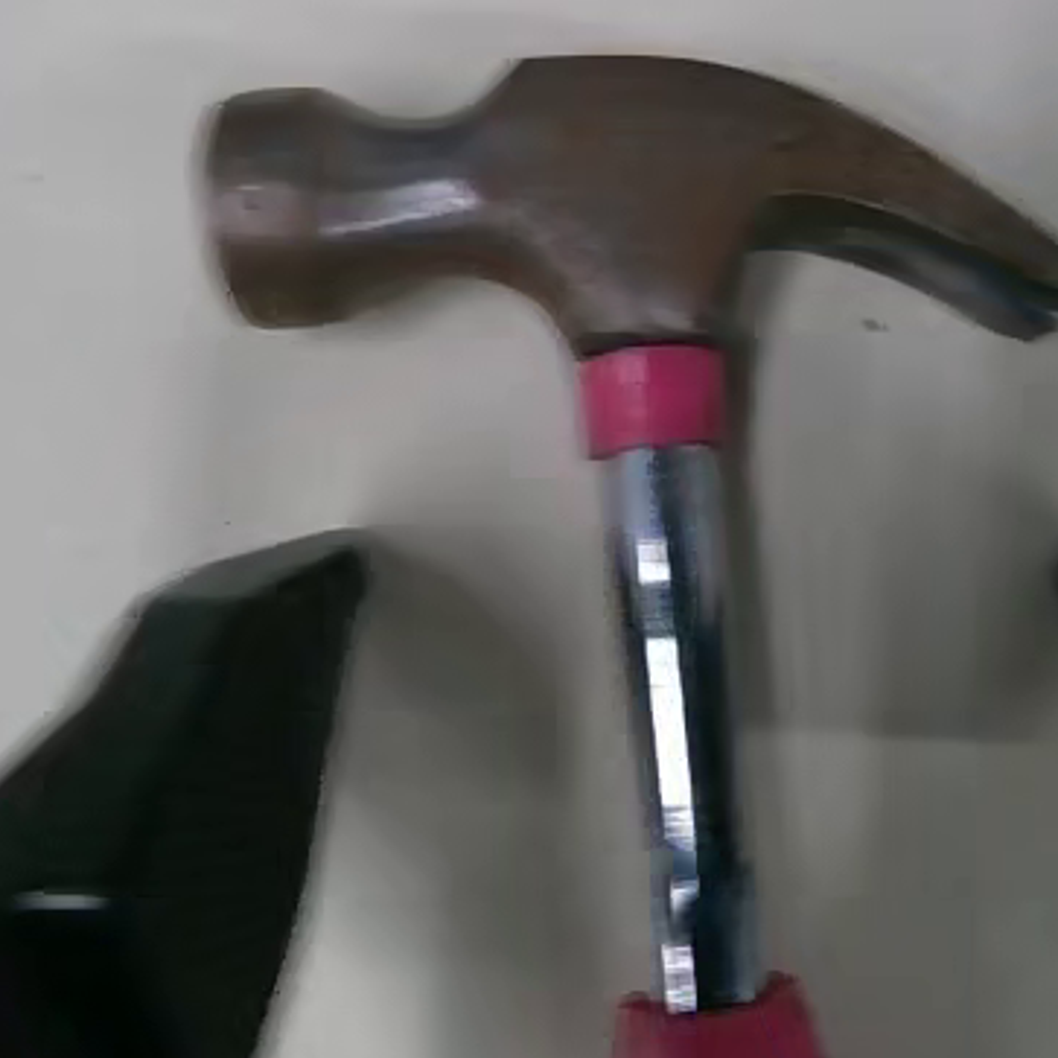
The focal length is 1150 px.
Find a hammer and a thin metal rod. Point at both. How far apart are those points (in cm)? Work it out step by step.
Hammer: at (613, 185), depth ≈ 9.0 cm
Thin metal rod: at (665, 491), depth ≈ 9.2 cm
Gap across the image ≈ 2.4 cm
Depth gap = 9.2 − 9.0 = 0.2 cm
Straight-line distance = √(gap across the image² + depth gap²) = √(2.4² + 0.2²) = 2.4 cm
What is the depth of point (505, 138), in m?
0.09
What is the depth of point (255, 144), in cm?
9.1
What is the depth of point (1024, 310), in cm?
9.7
